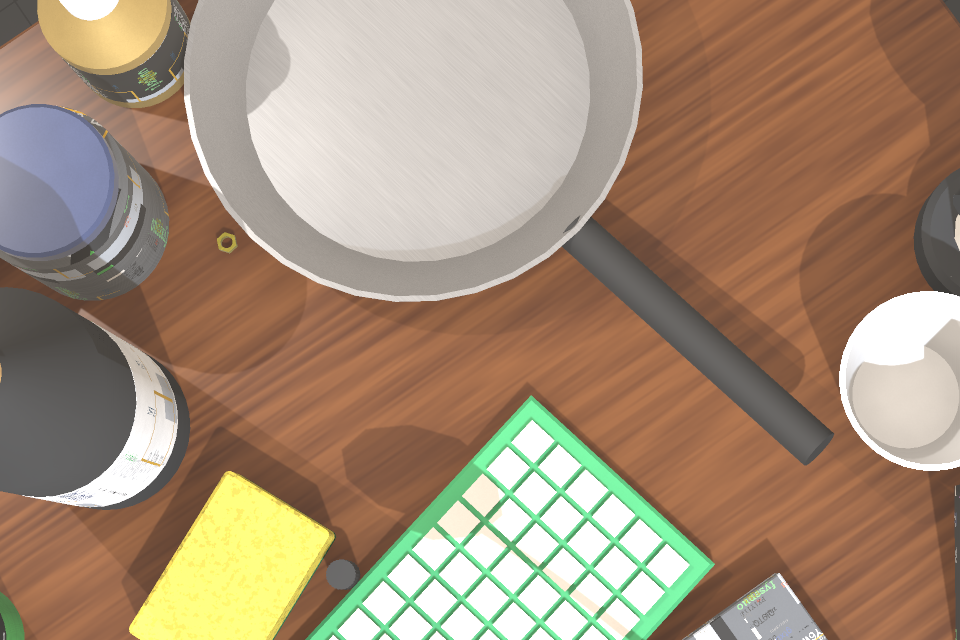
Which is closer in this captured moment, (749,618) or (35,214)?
(35,214)

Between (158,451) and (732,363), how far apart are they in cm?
29.1

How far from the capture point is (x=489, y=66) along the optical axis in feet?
4.077

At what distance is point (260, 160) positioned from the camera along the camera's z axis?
124.1 cm

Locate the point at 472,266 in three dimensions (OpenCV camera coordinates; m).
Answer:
(-0.004, -0.028, 1.213)

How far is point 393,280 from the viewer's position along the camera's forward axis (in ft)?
3.958

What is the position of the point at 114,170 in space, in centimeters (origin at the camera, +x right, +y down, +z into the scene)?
(-17.5, -7.2, 110.6)

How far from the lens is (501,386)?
1.226 m

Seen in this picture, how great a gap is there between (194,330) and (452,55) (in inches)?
7.98

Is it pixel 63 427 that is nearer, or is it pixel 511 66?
pixel 63 427

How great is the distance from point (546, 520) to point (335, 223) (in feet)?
0.641

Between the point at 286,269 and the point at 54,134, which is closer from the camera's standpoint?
the point at 54,134

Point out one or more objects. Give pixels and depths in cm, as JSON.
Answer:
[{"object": "sponge", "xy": [235, 568], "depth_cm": 118.0}, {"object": "cup", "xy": [907, 380], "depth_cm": 121.4}]

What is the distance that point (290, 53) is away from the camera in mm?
1248

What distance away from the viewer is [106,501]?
1.162m

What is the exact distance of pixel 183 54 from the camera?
4.010 ft

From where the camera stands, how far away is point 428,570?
1.202 meters

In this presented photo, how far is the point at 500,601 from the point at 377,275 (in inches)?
7.15
